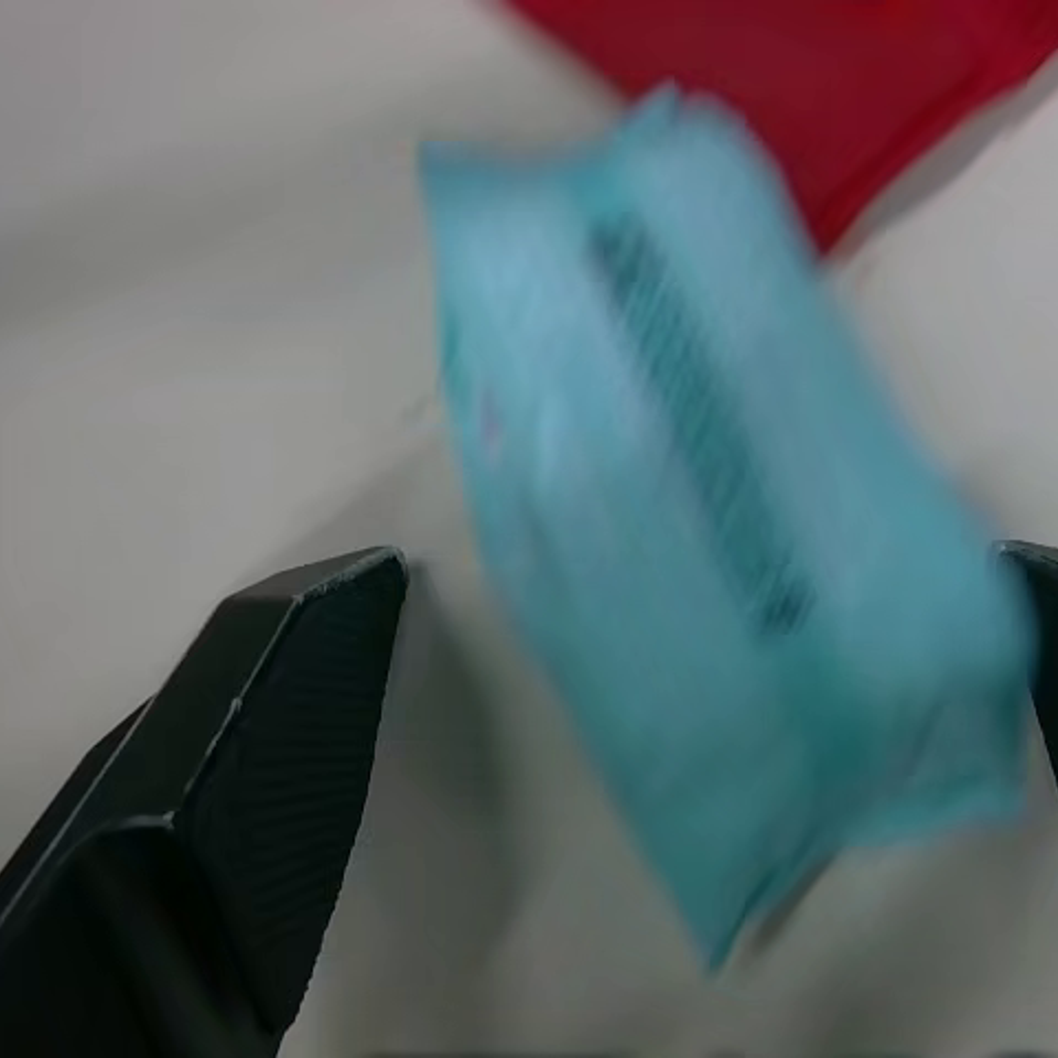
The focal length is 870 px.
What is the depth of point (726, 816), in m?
0.081
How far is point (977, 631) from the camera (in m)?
0.082
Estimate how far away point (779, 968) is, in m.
0.089
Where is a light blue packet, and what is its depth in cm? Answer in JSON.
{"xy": [776, 629], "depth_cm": 8.1}
